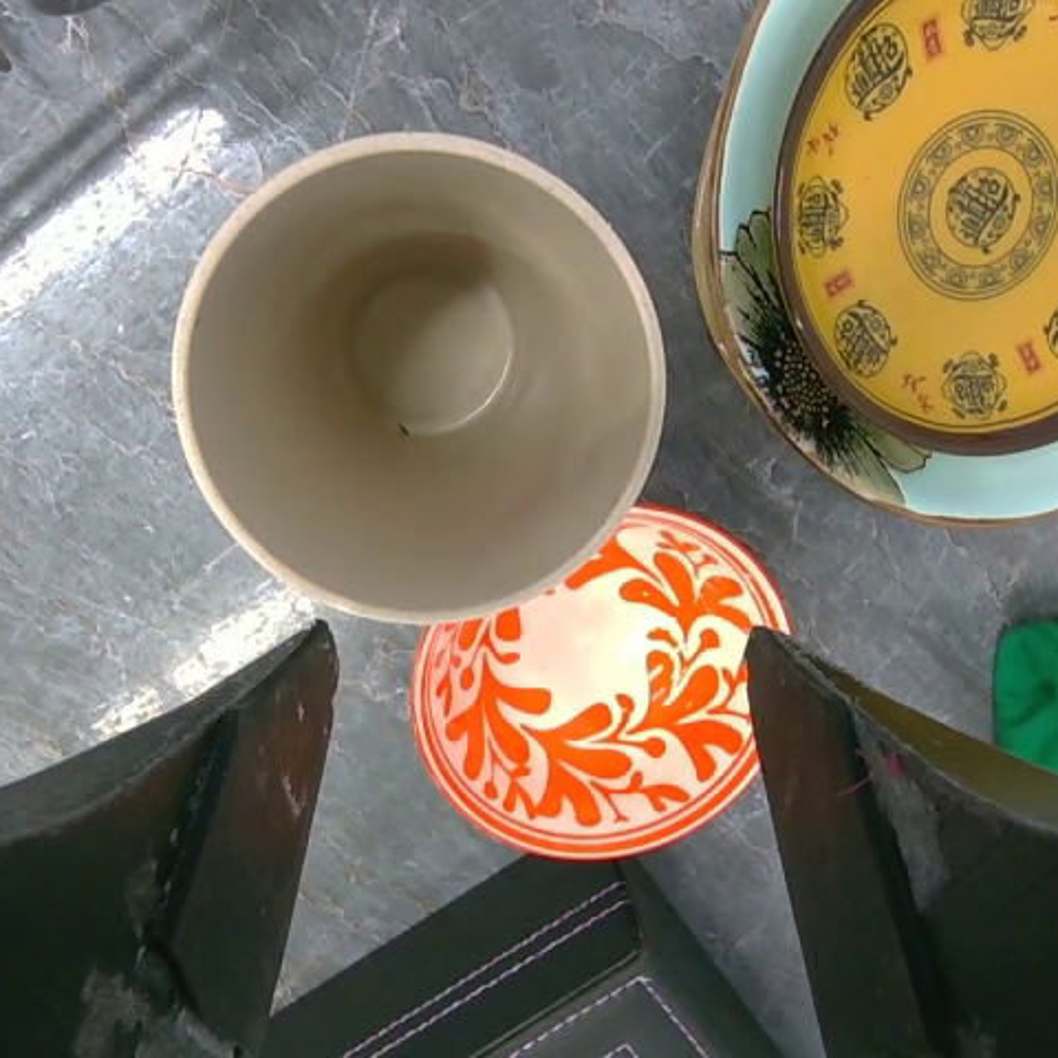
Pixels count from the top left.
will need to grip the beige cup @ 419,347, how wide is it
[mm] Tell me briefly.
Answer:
The beige cup @ 419,347: about 86 millimeters.
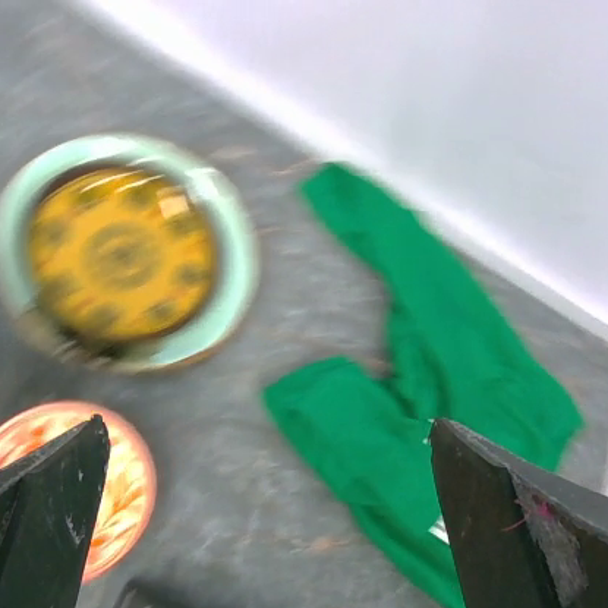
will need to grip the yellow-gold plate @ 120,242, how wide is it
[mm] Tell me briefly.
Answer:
The yellow-gold plate @ 120,242: about 142 millimeters.
